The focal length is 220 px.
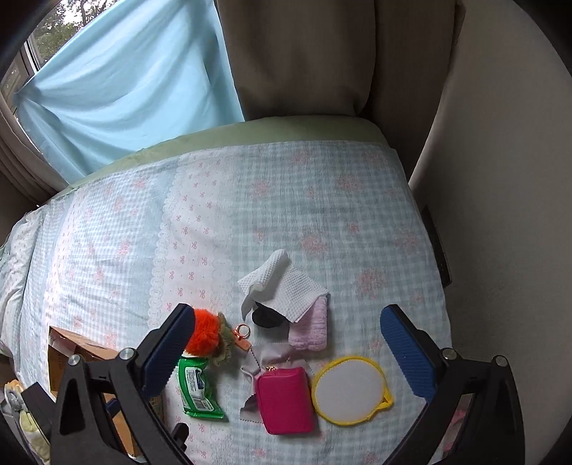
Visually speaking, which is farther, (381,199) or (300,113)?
(300,113)

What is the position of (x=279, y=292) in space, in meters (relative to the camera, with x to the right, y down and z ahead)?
(-0.011, 0.065, 0.295)

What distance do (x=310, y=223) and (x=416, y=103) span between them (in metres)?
0.46

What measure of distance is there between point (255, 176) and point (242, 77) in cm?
30.7

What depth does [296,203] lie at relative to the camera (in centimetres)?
40.7

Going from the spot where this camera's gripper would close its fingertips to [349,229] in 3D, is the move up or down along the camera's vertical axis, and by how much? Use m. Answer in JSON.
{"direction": "up", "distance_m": 0.063}

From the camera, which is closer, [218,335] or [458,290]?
[218,335]

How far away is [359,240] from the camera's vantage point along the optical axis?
362 mm

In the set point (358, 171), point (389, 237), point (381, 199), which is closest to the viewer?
point (389, 237)

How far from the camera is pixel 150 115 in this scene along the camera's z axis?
65.7 cm

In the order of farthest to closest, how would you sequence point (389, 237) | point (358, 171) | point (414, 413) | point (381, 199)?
point (358, 171)
point (381, 199)
point (389, 237)
point (414, 413)

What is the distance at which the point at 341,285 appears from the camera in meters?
0.33

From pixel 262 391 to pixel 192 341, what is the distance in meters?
0.12

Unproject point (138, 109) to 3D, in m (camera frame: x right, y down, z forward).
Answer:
(-0.611, -0.555, 0.612)

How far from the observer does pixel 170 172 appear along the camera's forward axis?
49.3cm

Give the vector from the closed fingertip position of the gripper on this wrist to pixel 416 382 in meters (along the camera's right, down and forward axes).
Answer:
(0.054, 0.022, -0.062)

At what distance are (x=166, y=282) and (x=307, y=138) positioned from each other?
44.9cm

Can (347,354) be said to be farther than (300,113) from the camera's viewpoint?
No

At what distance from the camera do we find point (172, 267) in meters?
0.38

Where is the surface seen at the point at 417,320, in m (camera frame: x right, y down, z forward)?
(0.204, 0.119, 0.288)

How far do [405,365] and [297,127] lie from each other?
0.57 m

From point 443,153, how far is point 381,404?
592 millimetres

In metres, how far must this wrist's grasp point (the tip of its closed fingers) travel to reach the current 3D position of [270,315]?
0.17

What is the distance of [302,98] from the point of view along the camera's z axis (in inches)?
19.58

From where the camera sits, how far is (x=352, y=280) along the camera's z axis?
0.33m

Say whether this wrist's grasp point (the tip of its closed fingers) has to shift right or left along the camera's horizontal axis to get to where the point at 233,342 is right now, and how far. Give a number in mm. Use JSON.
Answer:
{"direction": "left", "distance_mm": 79}

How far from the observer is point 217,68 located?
1.815ft
